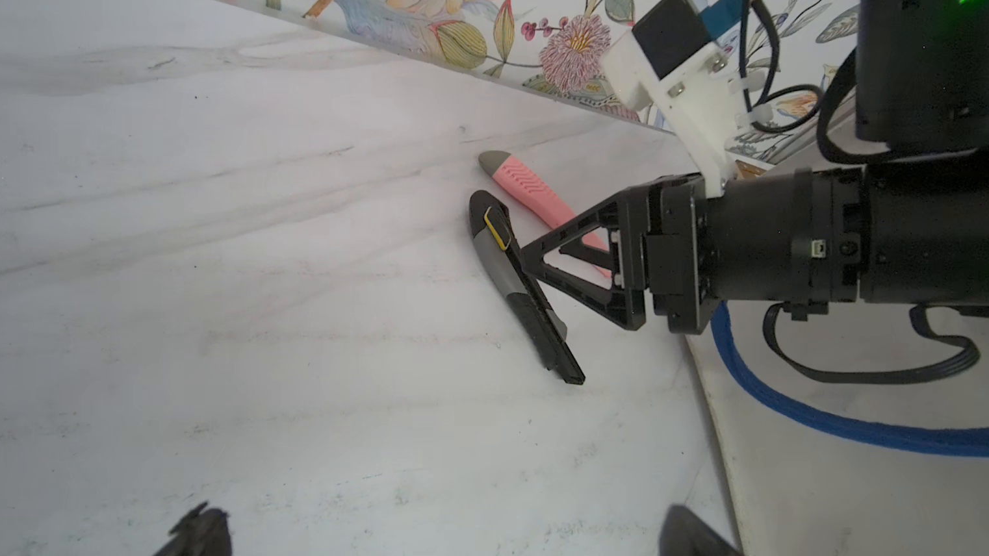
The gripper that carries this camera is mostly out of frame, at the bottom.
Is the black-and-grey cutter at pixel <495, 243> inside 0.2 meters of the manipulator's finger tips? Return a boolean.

False

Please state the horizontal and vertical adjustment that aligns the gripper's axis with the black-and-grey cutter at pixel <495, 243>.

Right 0.035 meters and down 0.032 meters

